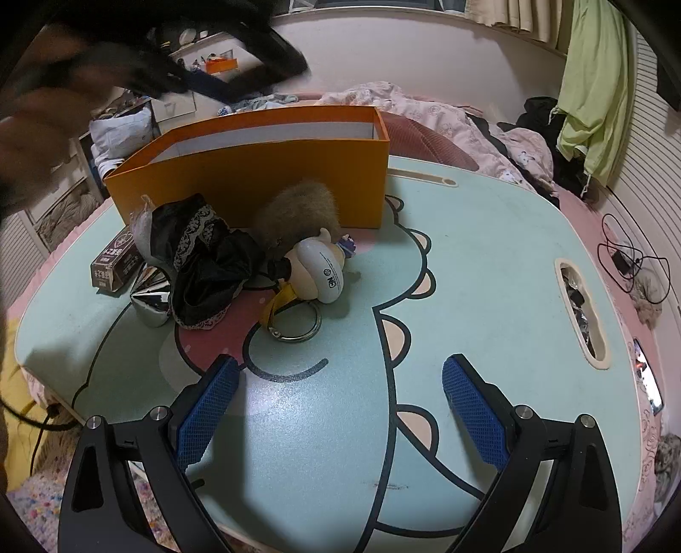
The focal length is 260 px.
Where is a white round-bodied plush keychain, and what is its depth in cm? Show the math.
Position in the image: (321, 272)
Edge pixels: (287, 277), (338, 297)
Size in pixels = √((338 − 287)² + (297 − 277)²) = 55 px
Real size ≈ 2.8 cm
Depth = focal length × real size ÷ size in pixels = 260 × 2.8 ÷ 55 = 13.2 cm
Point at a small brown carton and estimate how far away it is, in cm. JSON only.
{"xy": [115, 263], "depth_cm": 14.1}
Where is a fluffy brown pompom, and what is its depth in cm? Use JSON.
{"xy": [302, 210], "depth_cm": 15.1}
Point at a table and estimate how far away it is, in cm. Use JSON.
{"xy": [490, 238], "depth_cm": 18.3}
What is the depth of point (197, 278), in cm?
12.3
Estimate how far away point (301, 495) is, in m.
0.080
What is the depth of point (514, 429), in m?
0.058
